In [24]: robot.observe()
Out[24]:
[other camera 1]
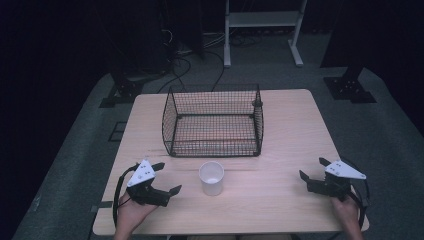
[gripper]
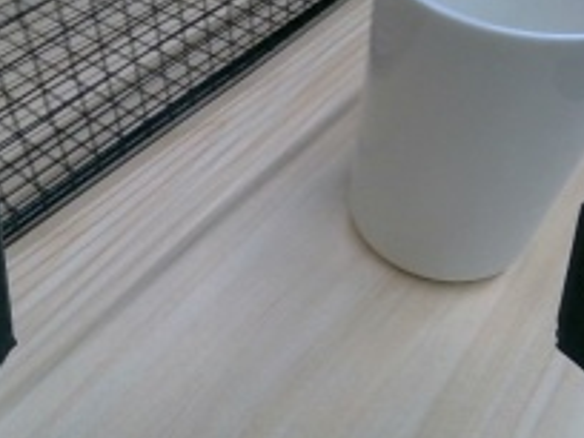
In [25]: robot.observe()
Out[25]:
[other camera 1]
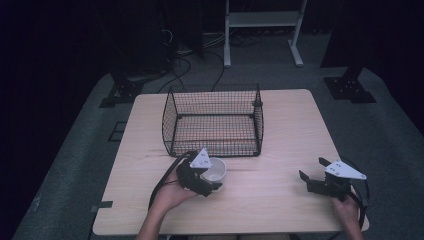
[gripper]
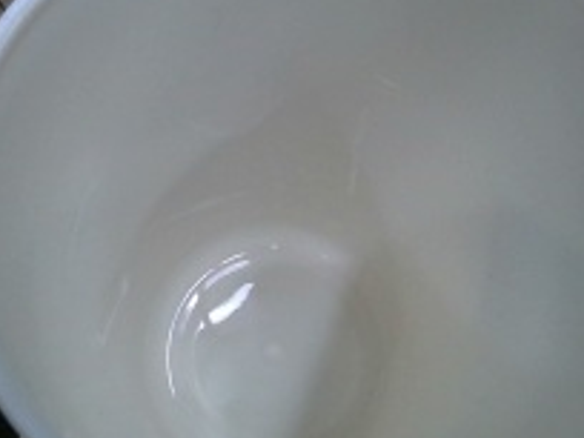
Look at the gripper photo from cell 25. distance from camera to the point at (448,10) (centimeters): 6.9
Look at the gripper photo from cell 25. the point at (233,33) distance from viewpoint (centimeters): 7.6
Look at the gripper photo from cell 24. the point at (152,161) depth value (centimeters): 24.7
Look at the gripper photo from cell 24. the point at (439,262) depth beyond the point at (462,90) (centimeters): 5.2
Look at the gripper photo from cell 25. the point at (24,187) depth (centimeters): 6.1
